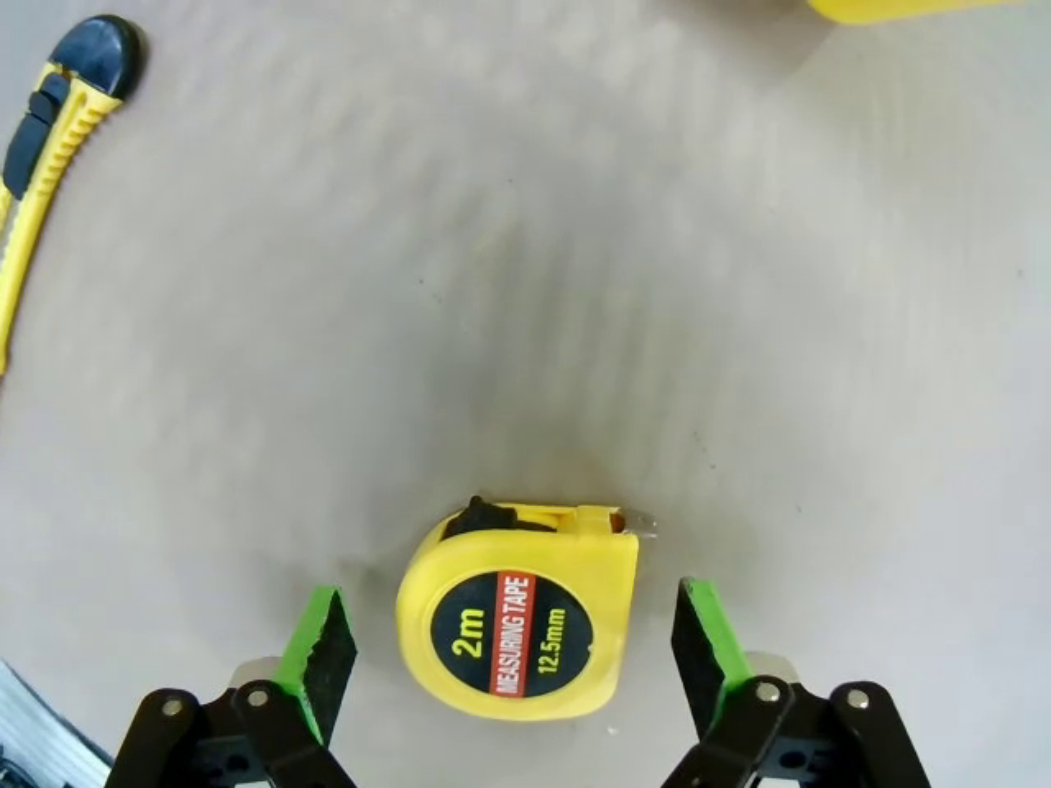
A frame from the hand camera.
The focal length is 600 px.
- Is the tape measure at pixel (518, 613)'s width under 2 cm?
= No.
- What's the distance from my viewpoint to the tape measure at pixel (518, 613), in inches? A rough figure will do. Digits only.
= 5
